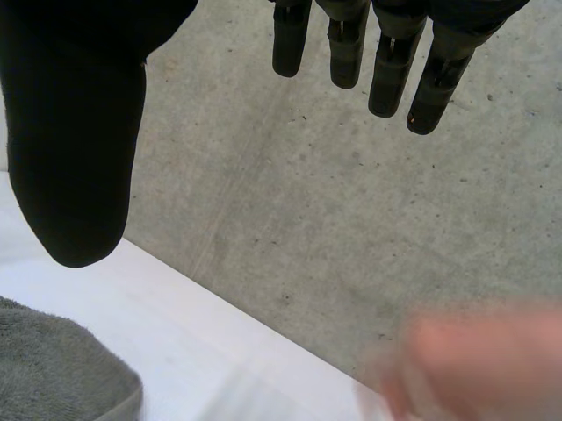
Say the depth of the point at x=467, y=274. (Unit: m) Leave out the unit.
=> 0.635
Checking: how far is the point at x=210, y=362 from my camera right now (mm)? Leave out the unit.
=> 543
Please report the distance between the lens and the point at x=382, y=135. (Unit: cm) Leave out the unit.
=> 66.0
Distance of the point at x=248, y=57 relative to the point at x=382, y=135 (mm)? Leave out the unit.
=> 320
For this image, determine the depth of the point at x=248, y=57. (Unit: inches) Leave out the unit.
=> 28.2
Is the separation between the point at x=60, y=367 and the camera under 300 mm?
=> no
